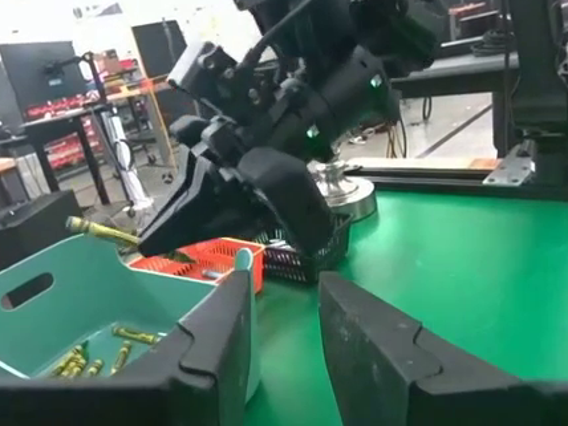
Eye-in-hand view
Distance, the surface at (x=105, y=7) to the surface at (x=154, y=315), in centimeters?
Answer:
Looks like 534.3 cm.
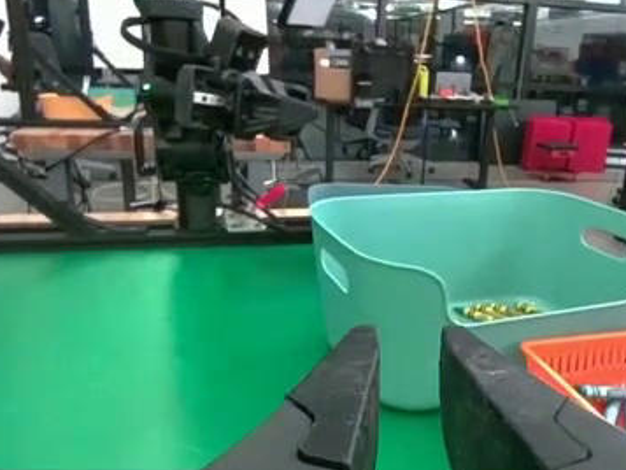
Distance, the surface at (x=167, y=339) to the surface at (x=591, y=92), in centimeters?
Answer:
Looks like 564.8 cm.
